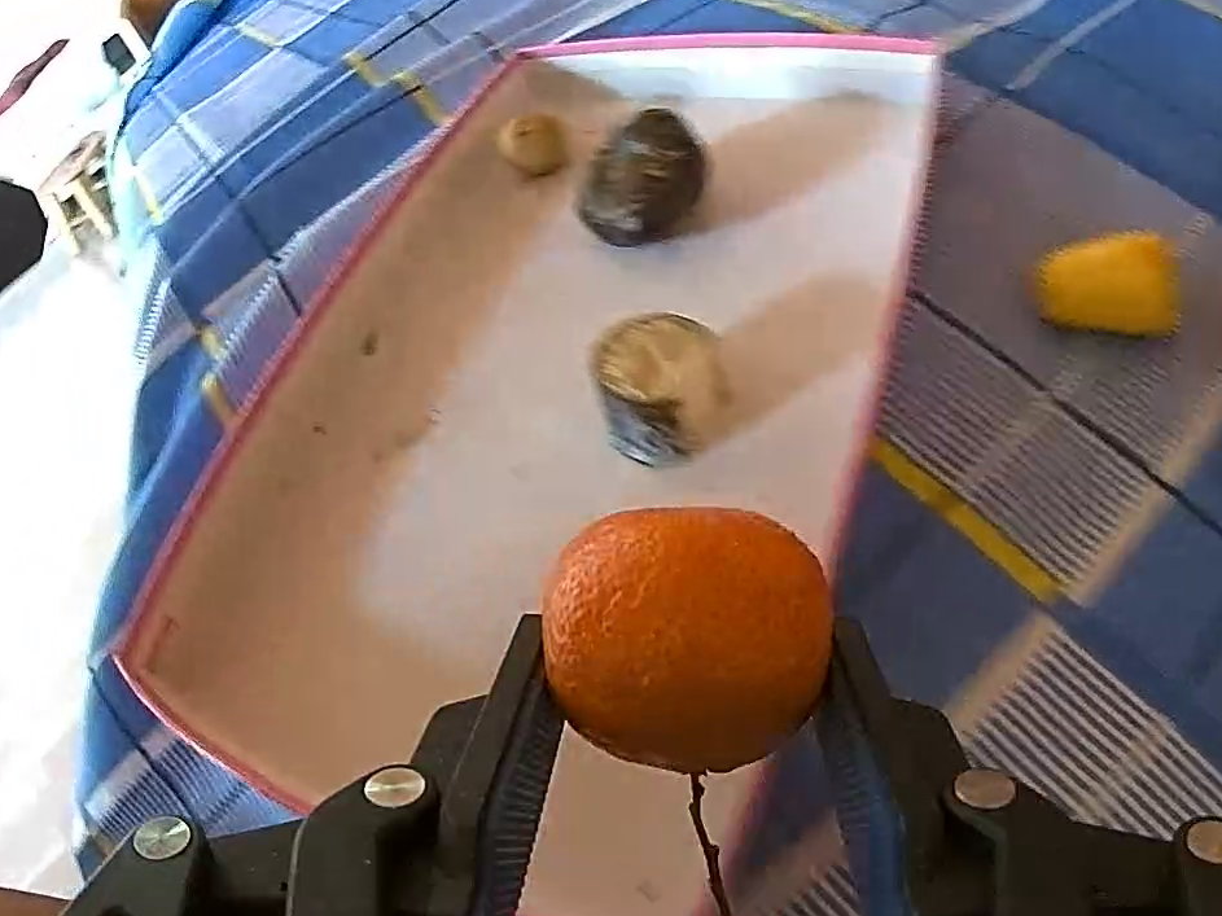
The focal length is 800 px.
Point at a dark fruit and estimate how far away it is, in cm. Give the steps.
Location: (643, 174)
Edges: (601, 239), (687, 124)
Size in pixels = sqrt((687 - 601)^2 + (239 - 124)^2) = 144 px
Real size ≈ 4.8 cm
Distance from the camera = focal length * real size / size in pixels = 800 * 4.8 / 144 = 26.7 cm
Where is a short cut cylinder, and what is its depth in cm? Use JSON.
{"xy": [660, 384], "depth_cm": 20.1}
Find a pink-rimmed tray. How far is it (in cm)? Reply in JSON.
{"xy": [893, 284], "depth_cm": 19.8}
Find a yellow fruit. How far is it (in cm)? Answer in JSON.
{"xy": [1109, 284], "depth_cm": 19.7}
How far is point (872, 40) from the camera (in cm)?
26.8
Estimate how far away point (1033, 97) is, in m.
0.28
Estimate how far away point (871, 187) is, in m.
0.26
